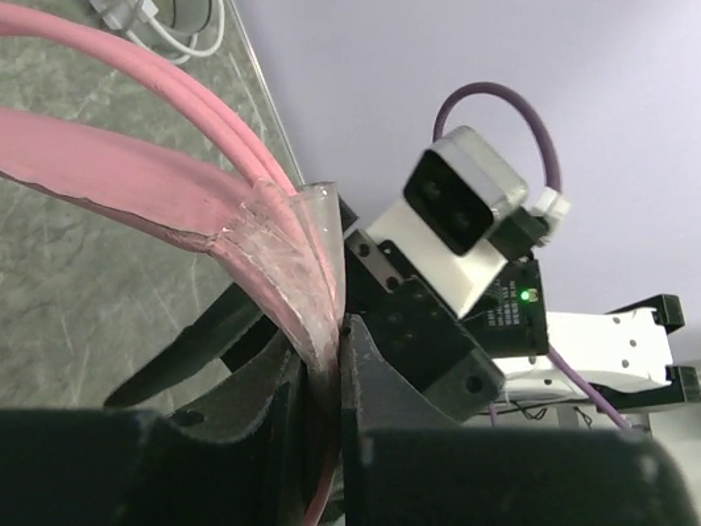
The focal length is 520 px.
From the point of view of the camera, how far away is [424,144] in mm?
719

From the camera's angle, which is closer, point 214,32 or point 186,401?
point 186,401

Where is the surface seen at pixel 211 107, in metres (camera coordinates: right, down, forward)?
(-0.031, -0.035, 0.115)

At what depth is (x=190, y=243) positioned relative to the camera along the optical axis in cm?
10.9

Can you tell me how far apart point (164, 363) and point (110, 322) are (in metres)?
0.26

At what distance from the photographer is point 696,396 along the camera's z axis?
1.388ft

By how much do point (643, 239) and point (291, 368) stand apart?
71.5 cm

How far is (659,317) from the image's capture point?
1.424 feet

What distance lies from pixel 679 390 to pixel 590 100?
0.37 meters

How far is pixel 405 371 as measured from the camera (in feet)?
0.72

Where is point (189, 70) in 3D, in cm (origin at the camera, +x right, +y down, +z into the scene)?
(-17.5, -20.9, 55.7)

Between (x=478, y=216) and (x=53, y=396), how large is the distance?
1.066 ft

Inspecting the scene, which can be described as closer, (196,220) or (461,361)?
(196,220)

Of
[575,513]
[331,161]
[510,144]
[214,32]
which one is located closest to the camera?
[575,513]

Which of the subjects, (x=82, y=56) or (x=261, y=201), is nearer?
(x=261, y=201)

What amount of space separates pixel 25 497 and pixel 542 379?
1.378 feet

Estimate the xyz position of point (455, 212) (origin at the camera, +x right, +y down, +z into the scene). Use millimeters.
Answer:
(44, -21, 217)

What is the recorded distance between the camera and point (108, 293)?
418 millimetres

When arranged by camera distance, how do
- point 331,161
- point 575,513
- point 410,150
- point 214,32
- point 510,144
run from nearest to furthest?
point 575,513, point 214,32, point 510,144, point 410,150, point 331,161

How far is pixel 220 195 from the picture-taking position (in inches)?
4.50

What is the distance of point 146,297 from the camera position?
451 millimetres

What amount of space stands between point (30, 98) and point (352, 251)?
30.9 centimetres

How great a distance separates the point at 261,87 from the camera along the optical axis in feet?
2.24
